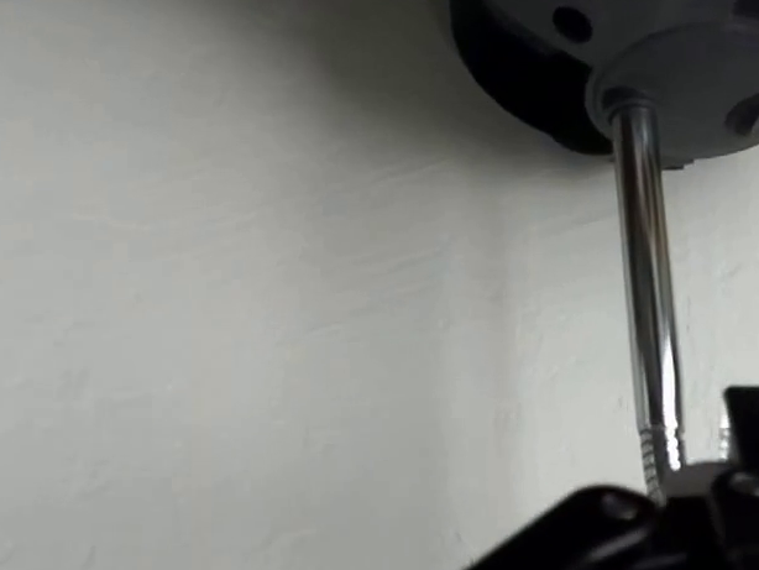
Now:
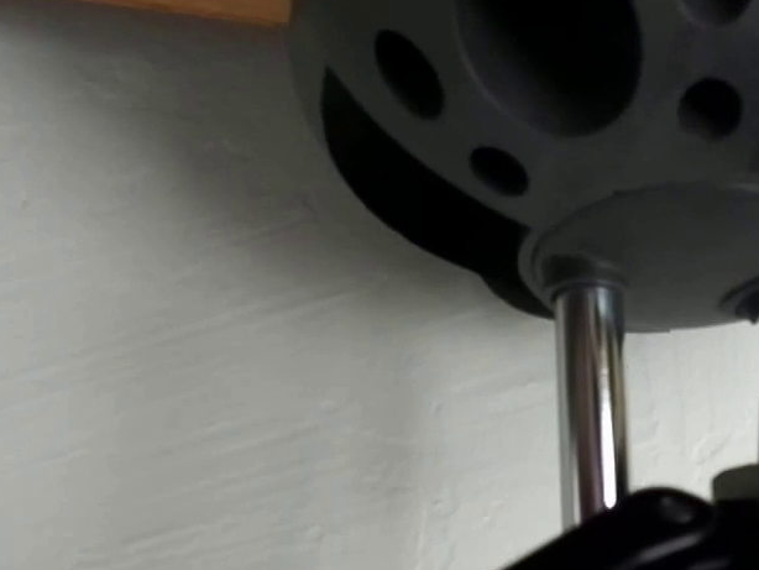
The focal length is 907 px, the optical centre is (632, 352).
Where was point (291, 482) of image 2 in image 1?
[422, 290]
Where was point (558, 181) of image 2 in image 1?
[611, 29]
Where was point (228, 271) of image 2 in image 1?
[366, 144]
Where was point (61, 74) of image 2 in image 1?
[236, 6]
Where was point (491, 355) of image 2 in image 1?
[560, 202]
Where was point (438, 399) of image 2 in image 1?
[523, 234]
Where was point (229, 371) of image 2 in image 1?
[373, 214]
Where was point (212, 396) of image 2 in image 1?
[362, 231]
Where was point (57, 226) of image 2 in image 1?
[245, 115]
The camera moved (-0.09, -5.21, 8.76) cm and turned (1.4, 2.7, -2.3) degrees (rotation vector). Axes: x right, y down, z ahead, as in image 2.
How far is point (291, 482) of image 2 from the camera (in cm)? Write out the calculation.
Same point in image 1: (422, 290)
Lens distortion: small
Without the rotation = (422, 290) rotated by (-1.4, -2.7, 2.3) degrees = (379, 302)
Shift in y = 302 - 482 = -180 px
Pixels from centre = 302 - 352 = -50 px
Depth = (focal length * move down - pixels from centre * move ahead) / shift = (907 * (-5.21) - (-50) * 8.76) / (-180) = (-4725.47 - (-438)) / (-180) = -4287.47 / (-180) = 23.8 cm
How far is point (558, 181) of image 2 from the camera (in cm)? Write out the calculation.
Same point in image 1: (611, 29)
Lens distortion: small
Without the rotation = (611, 29) rotated by (-1.4, -2.7, 2.3) degrees = (581, 52)
Shift in y = 52 - 181 = -129 px
Pixels from centre = 52 - 352 = -300 px
Depth = (focal length * move down - pixels from centre * move ahead) / shift = (907 * (-5.21) - (-300) * 8.76) / (-129) = (-4725.47 - (-2628)) / (-129) = -2097.47 / (-129) = 16.3 cm
